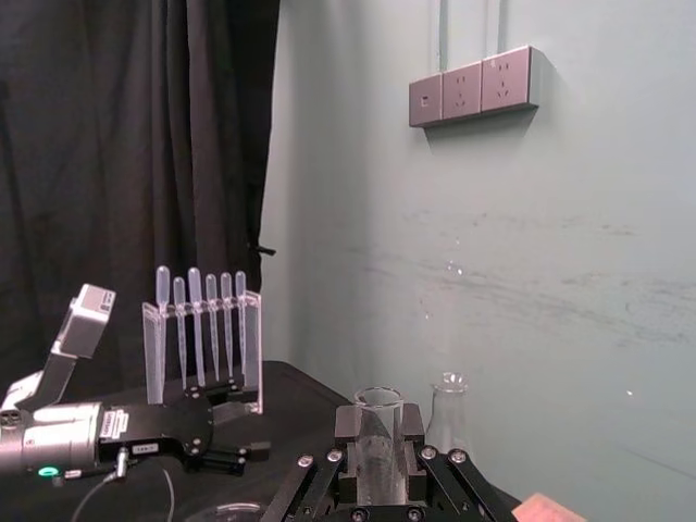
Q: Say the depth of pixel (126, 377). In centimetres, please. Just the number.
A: 117.3
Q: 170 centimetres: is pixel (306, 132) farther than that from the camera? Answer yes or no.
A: no
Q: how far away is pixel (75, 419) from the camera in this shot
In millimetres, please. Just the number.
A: 372
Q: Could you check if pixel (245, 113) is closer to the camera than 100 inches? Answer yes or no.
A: yes
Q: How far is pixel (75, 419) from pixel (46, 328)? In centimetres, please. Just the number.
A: 89.0
